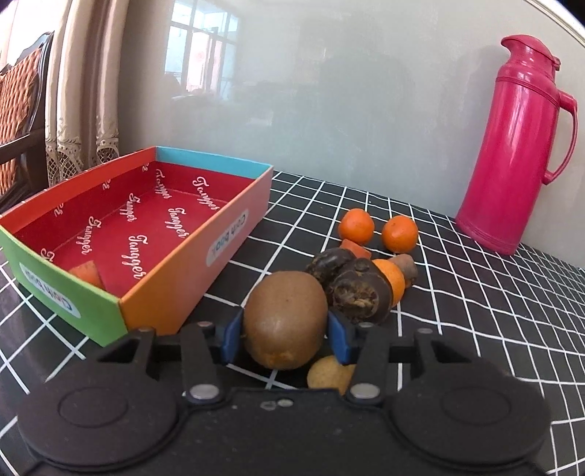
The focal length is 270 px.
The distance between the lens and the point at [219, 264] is 20.8 centimetres.
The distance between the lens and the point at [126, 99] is 52.4 centimetres.
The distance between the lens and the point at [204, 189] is 32.6 centimetres.
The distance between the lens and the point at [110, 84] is 44.2 centimetres.
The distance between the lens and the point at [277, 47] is 40.5 centimetres.
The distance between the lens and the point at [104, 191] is 24.6 centimetres.
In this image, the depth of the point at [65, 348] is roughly 12.3 centimetres.
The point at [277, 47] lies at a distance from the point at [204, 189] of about 32.3 centimetres.
